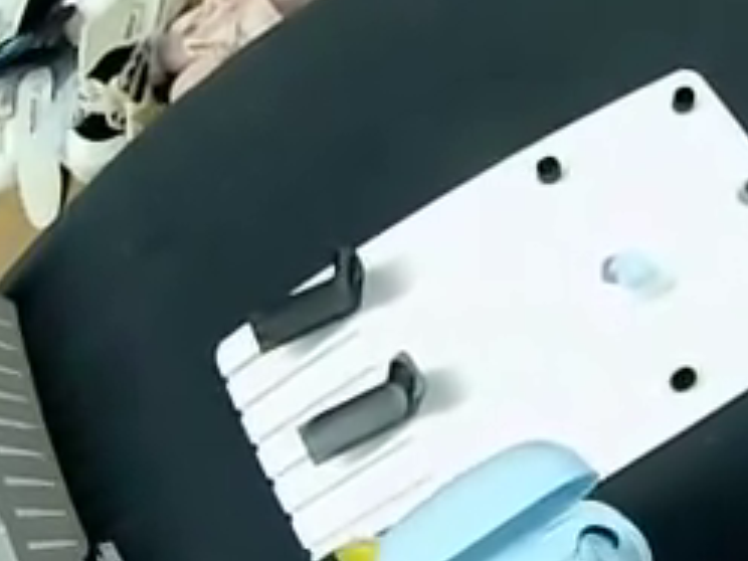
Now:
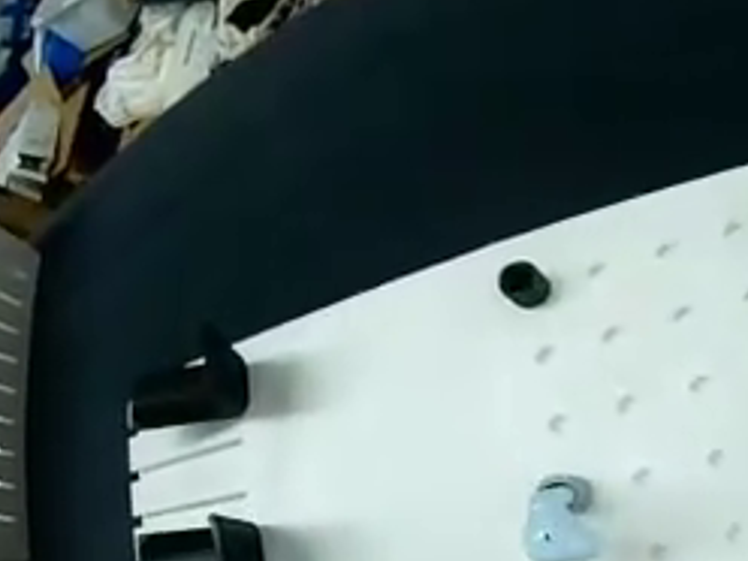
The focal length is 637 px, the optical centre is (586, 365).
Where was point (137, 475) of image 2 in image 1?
[250, 404]
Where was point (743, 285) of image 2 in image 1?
[669, 145]
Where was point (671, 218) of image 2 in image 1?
[618, 120]
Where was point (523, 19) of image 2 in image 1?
[470, 20]
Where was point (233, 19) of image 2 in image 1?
[95, 73]
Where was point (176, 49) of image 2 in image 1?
[18, 120]
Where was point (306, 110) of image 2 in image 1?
[309, 104]
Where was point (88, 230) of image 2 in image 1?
[74, 264]
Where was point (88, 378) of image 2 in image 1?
[136, 381]
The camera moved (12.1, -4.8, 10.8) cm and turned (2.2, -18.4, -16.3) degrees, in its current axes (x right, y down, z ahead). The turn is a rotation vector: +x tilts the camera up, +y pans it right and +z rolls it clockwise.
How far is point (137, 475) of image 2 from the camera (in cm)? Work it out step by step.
Match in image 1: (250, 404)
Lens distortion: too large to triangulate
Depth by eye ≈ 22.6 cm
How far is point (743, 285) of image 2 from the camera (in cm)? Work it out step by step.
Match in image 1: (669, 145)
Lens distortion: too large to triangulate
Depth by eye ≈ 16.8 cm
